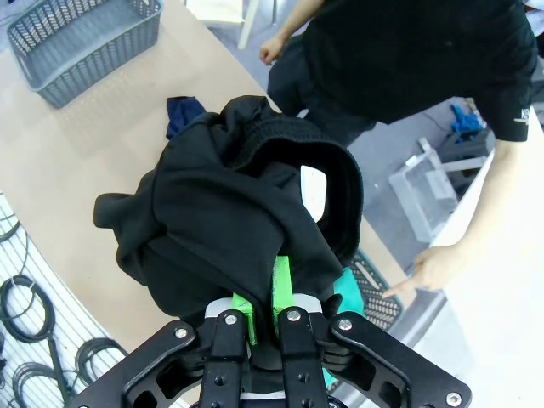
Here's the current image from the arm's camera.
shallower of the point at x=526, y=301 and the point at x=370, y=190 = the point at x=526, y=301
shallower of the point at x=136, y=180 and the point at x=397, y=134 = the point at x=136, y=180
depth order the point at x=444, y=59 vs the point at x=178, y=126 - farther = the point at x=178, y=126
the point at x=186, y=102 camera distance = 593 millimeters
